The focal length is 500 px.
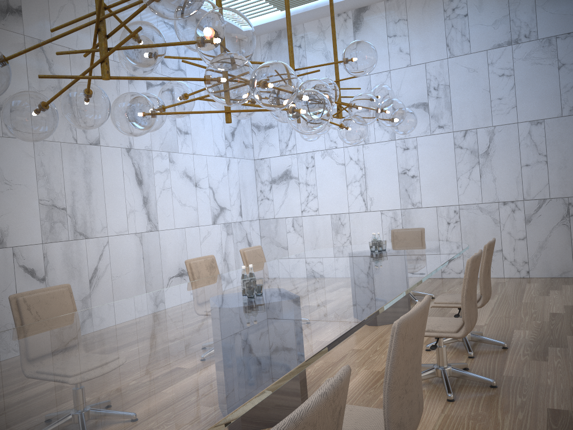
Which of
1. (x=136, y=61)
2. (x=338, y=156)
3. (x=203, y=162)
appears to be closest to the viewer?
(x=136, y=61)

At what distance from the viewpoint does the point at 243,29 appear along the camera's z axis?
7.28 feet

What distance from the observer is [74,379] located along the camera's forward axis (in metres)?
1.92

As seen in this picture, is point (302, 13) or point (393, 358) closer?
point (393, 358)

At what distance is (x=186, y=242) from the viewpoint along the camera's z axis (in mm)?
8265

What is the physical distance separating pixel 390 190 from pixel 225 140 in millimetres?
3238

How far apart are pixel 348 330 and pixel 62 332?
163 cm

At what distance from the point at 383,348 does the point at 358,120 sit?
7.22ft

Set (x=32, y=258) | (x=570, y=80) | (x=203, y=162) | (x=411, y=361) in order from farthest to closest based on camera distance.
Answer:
(x=203, y=162), (x=570, y=80), (x=32, y=258), (x=411, y=361)

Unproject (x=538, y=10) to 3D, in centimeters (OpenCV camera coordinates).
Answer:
(393, -320, 776)

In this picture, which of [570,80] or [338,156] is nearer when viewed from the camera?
[570,80]

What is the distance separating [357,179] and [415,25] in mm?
2864

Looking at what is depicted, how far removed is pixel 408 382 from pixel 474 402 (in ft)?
5.68

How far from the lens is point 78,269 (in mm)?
6384

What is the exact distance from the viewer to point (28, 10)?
6004 mm

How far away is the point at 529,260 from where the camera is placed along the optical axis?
7.99 meters

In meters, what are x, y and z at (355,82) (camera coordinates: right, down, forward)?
(1.27, -2.46, 9.23)

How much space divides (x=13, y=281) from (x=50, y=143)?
5.66 ft

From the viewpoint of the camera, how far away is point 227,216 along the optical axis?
9364 mm

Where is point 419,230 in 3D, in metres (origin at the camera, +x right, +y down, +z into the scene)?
(1.93, 0.23, 7.21)

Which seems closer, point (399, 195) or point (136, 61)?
point (136, 61)

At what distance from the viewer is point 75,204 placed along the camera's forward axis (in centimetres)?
641

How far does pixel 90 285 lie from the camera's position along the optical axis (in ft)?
21.4
